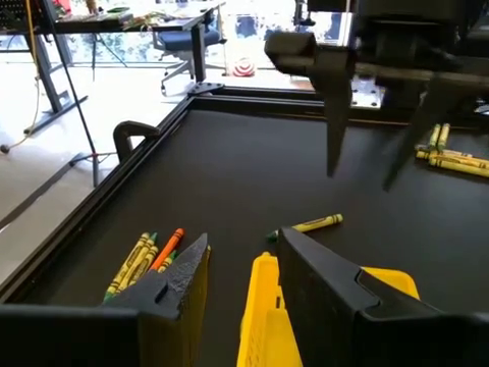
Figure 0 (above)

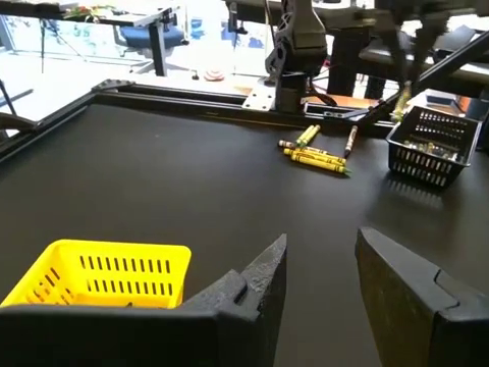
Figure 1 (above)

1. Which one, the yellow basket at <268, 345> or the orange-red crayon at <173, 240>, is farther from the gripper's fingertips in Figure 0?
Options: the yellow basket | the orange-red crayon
the orange-red crayon
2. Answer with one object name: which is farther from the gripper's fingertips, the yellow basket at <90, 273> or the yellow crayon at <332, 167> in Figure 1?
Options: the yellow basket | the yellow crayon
the yellow crayon
